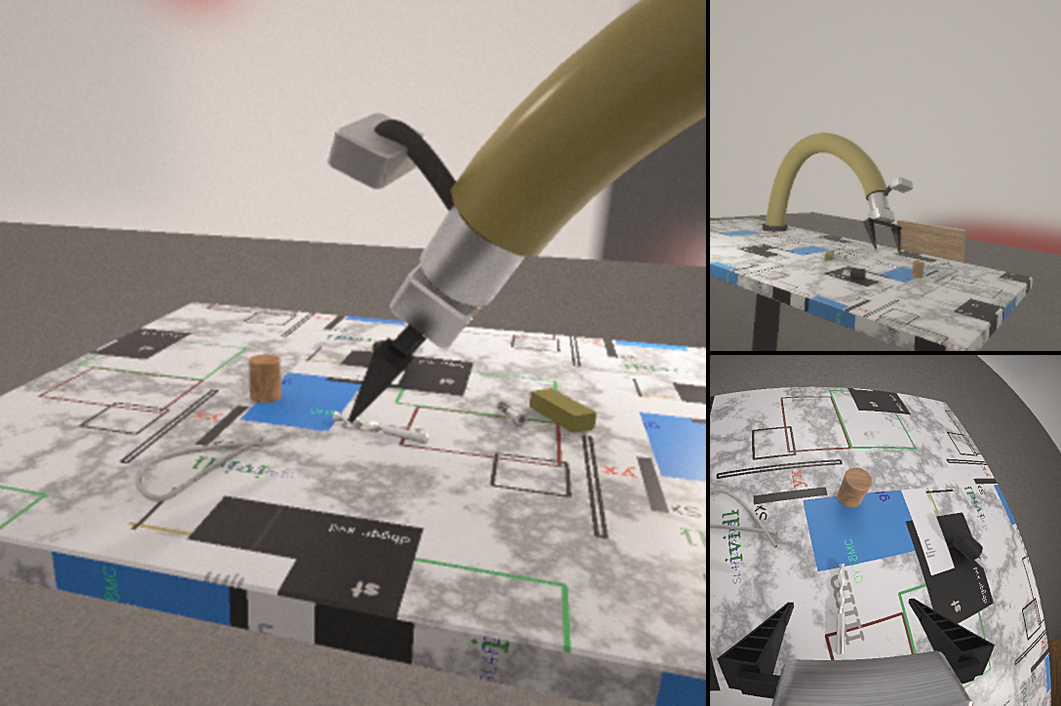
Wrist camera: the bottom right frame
Which one is more in the foreground, point column 887, row 378 or point column 766, row 571? -> point column 766, row 571
Need the farther of the cylinder at column 854, row 487 and the charger at column 969, row 547 from the camera. -> charger
Would you say point column 863, row 535 or point column 978, row 502 is farther from the camera? -> point column 978, row 502
Can you tell how far point column 902, row 614 is from the camera? Give it in cm. -> 21.3
How far would I have to move to get from the charger at column 969, row 547 to point column 766, row 571 in a straight line? Give it in cm. -> 22.1
